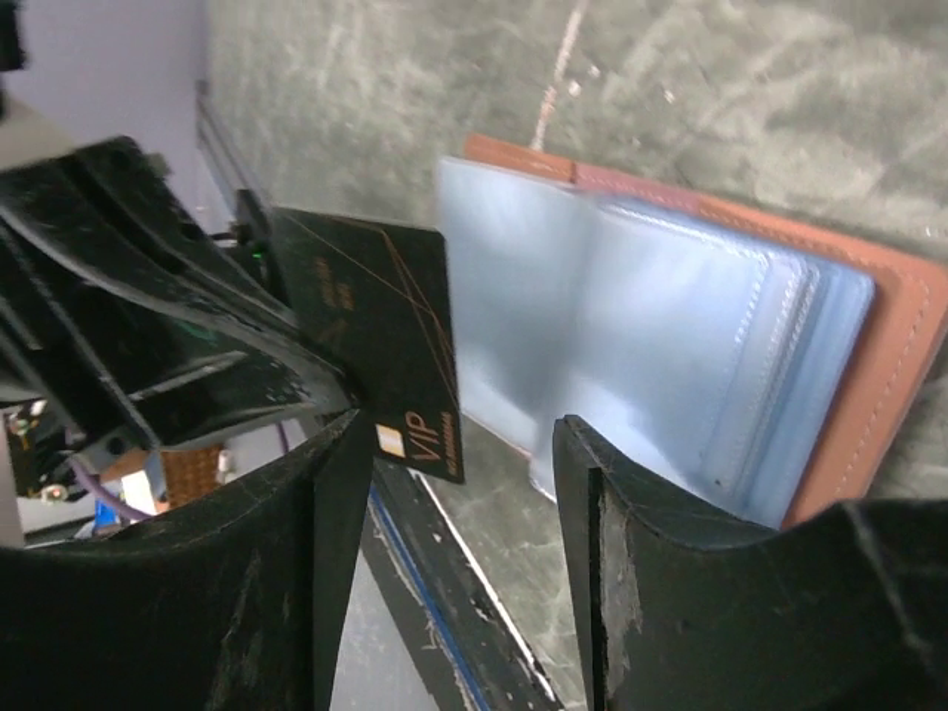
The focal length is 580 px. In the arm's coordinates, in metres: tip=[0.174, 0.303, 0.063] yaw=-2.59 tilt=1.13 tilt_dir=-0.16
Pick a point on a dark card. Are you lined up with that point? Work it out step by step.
Dark card: at (366, 282)
Going straight down, the gripper lands at: (592, 391)
Offset right in the picture ~ -0.024 m
Offset up in the picture ~ 0.034 m
Picture right, in the arm's axes = (cos(yaw), sin(yaw)) = (cos(-2.59), sin(-2.59)) = (-0.852, -0.524)
Picture up, in the arm's axes = (-sin(yaw), cos(yaw)) = (0.524, -0.852)
Move = offset right * picture right + offset up * picture up = -0.024 * (-0.852, -0.524) + 0.034 * (0.524, -0.852) = (0.038, -0.016) m
Goal = tip + move = (0.174, 0.303) + (0.038, -0.016) = (0.212, 0.287) m
Length of the move = sqrt(0.038**2 + (-0.016)**2) = 0.041 m
Lined up (within 0.02 m)? 0.041 >= 0.02, so no
